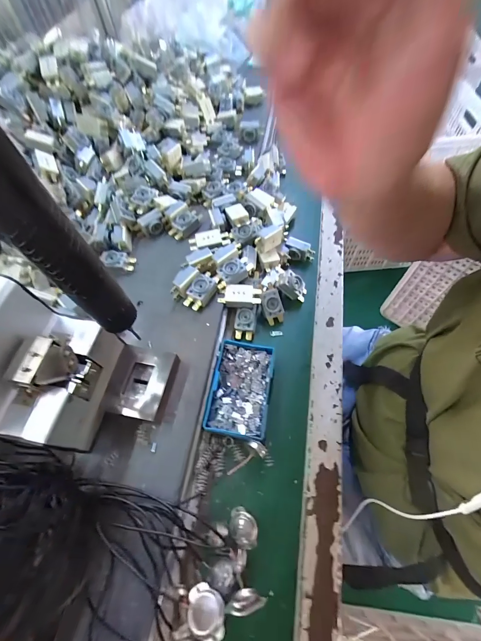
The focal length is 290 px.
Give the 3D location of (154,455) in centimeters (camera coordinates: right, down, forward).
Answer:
(-9.4, 14.8, 31.7)

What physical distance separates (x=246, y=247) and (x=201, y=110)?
337mm

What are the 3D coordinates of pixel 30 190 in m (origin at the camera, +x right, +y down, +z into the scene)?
(-0.116, -0.072, 0.161)

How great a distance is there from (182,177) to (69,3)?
7.057 feet

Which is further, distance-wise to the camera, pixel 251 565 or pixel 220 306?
pixel 220 306

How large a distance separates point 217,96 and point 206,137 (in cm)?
13.9

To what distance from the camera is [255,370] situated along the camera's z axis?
377mm

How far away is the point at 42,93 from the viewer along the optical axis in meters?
0.518

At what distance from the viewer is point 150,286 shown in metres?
0.424

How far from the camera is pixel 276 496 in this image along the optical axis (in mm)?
321

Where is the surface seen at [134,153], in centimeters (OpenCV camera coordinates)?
(-18.2, -28.8, 50.2)

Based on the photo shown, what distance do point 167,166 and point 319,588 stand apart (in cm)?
60.9

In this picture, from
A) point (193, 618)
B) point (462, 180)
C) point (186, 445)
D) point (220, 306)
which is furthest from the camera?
point (220, 306)

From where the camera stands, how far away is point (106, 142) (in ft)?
1.679

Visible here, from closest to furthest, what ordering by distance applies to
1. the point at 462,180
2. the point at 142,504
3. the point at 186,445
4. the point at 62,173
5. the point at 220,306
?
the point at 462,180 → the point at 142,504 → the point at 186,445 → the point at 220,306 → the point at 62,173

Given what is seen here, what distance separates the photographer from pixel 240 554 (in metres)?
0.282

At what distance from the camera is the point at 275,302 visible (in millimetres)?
405

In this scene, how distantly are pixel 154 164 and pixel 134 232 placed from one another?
120 mm

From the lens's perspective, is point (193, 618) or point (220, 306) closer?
point (193, 618)

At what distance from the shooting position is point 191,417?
13.47 inches

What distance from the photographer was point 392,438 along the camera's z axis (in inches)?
12.95

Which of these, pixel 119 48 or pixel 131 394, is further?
pixel 119 48

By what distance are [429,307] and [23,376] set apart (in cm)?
116.2
